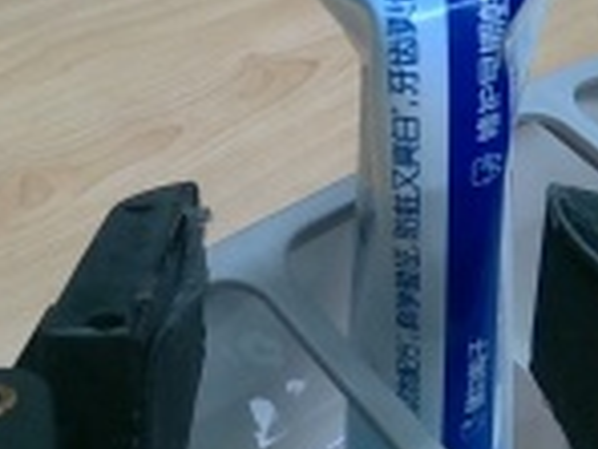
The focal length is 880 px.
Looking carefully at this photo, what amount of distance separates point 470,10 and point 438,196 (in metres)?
0.024

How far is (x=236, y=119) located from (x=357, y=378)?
0.666 ft

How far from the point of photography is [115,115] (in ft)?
1.045

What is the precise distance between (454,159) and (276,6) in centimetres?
27.5

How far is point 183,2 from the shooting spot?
1.196ft

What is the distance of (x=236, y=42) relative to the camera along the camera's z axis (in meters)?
0.353

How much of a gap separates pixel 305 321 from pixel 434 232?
3.3cm

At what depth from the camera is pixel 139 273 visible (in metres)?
0.083

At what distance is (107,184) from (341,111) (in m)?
0.095

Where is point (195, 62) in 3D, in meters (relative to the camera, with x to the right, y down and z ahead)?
(-0.041, -0.064, 0.343)

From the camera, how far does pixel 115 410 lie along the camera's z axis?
0.074 meters

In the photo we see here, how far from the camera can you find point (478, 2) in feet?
0.342

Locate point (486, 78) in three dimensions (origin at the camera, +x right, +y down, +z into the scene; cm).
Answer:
(2.3, -1.8, 10.8)

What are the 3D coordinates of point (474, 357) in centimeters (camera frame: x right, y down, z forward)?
(2.6, 2.0, 13.1)

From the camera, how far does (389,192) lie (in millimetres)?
115

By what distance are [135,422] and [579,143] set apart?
0.428 feet

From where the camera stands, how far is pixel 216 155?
0.313 m

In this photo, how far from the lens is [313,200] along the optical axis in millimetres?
156
